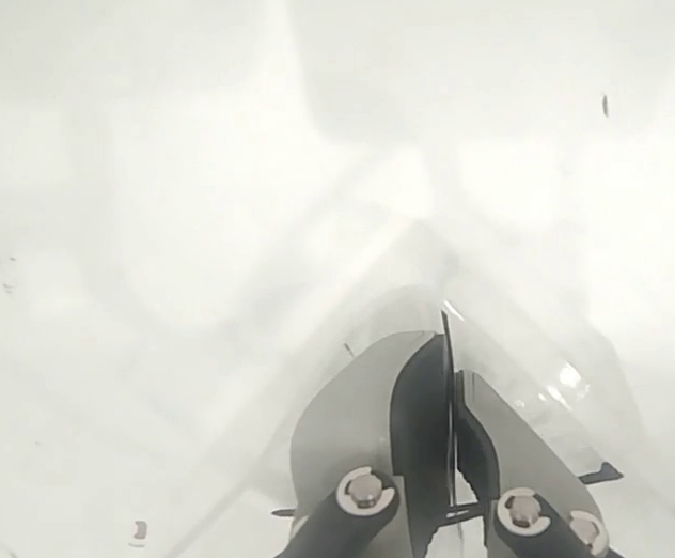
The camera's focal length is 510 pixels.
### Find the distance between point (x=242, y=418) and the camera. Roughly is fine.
around 14cm

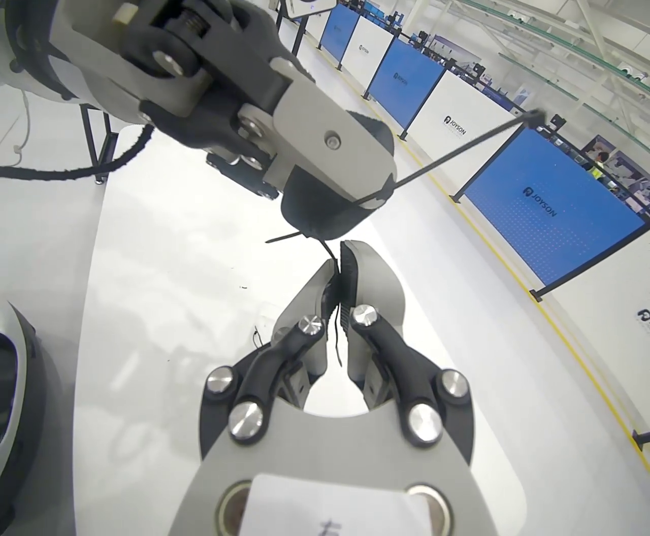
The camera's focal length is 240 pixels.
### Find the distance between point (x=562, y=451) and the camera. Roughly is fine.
around 137cm

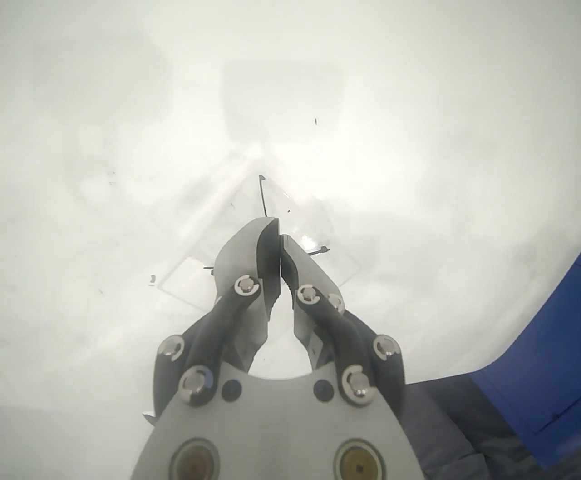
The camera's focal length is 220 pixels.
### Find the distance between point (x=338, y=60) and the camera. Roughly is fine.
around 12cm

